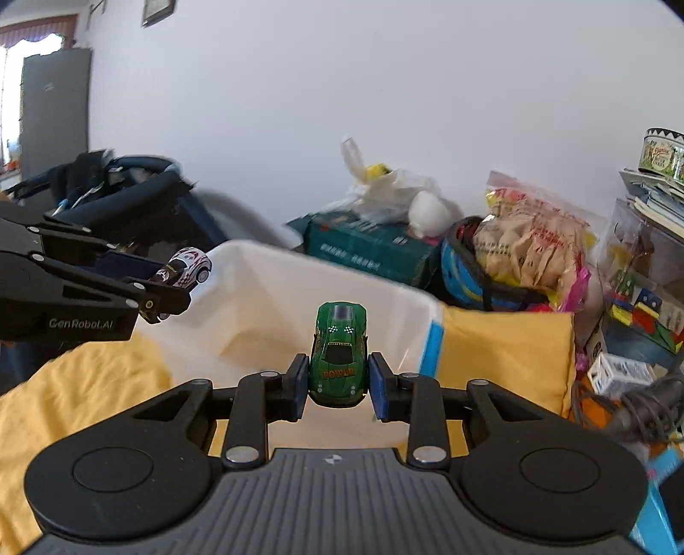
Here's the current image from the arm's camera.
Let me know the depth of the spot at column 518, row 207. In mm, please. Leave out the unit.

490

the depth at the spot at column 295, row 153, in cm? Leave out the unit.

78.5

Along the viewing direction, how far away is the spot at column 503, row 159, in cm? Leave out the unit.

53.4

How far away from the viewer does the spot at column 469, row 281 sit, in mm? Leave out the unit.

491

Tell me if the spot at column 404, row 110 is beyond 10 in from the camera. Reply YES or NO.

YES

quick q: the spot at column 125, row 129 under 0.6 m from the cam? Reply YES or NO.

NO

